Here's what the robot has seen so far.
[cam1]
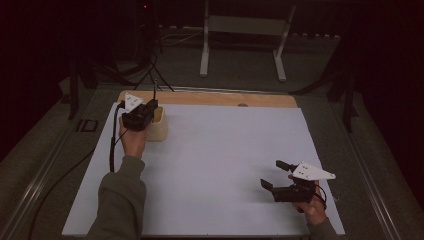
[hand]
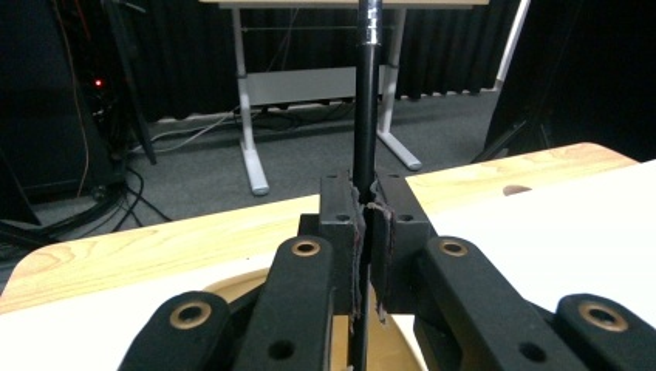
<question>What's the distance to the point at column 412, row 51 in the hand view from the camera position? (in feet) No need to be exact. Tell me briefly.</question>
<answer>It's roughly 7 feet from the lens.</answer>
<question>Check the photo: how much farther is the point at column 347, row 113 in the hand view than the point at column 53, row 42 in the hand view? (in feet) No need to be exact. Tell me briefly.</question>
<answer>My estimate is 4 feet.</answer>
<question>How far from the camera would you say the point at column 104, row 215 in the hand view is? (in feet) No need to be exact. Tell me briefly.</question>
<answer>About 4 feet from the camera.</answer>
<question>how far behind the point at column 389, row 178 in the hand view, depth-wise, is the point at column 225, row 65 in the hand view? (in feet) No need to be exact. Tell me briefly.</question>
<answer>Roughly 6 feet farther from the camera.</answer>
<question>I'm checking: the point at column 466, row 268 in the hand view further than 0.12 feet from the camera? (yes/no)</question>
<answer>Yes.</answer>
